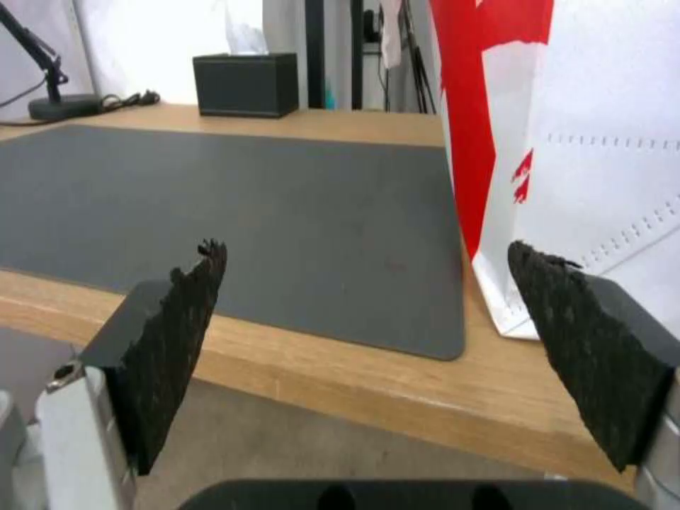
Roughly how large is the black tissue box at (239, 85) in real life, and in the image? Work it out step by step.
Physical span ≈ 22.9 cm
Edges: (196, 86), (298, 85)
Apparent span = √((298 − 196)² + (86 − 85)²) = 102 px
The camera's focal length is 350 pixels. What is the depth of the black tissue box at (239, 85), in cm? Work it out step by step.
Depth = focal length × physical span ÷ apparent span = 350 × 22.9 ÷ 102 = 78.6 cm
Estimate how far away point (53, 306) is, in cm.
27.3
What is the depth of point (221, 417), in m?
1.27
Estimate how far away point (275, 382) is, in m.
0.23
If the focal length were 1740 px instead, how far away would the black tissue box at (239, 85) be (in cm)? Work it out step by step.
Depth = focal length × physical span ÷ apparent span = 1740 × 22.9 ÷ 102 = 390.6 cm
